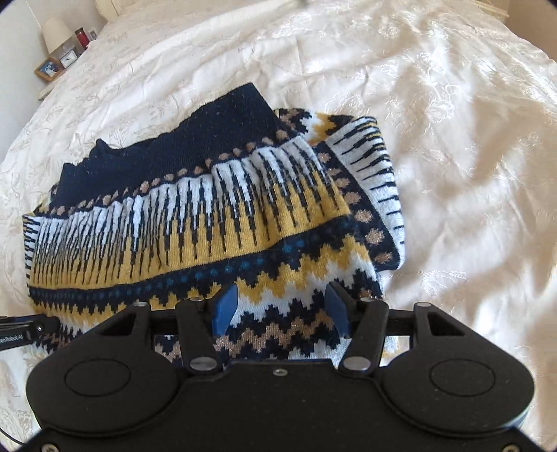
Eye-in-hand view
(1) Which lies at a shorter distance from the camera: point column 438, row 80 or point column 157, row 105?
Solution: point column 438, row 80
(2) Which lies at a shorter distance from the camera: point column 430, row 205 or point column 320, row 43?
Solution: point column 430, row 205
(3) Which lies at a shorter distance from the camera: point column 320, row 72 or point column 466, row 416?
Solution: point column 466, row 416
